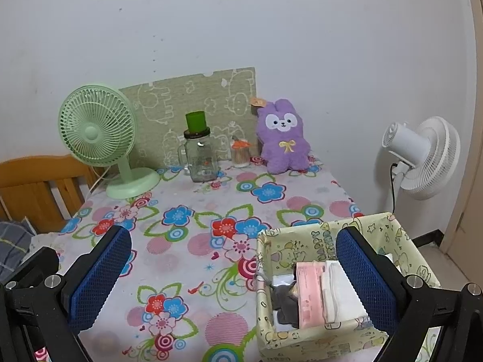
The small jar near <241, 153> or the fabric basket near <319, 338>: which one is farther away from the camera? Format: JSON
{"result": "small jar"}
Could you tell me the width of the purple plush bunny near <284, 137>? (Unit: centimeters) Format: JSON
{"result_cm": 12.6}
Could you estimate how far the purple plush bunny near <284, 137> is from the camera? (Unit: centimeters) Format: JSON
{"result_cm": 65.8}
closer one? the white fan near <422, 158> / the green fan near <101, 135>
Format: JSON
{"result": "green fan"}
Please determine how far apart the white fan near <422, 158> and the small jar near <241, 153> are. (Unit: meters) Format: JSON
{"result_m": 0.581}
